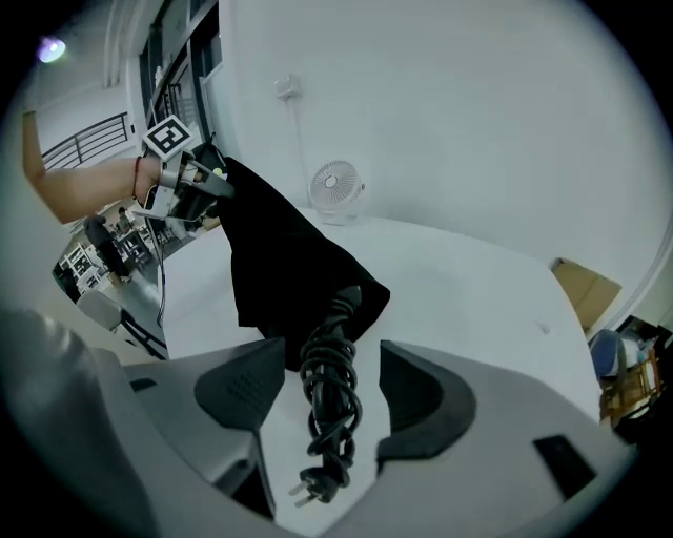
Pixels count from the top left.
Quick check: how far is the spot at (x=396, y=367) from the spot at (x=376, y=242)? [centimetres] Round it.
33 cm
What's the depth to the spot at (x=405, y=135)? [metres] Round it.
0.38 m
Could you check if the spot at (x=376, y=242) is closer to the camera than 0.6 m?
yep
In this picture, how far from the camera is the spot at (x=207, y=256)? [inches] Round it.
17 in
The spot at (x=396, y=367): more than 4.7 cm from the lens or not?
yep
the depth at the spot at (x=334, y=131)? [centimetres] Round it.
46 cm
